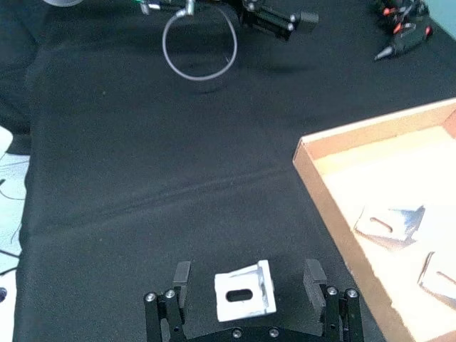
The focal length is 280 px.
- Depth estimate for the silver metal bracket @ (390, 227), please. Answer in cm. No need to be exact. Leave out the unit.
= 26
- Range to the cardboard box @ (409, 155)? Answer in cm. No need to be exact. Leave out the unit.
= 31
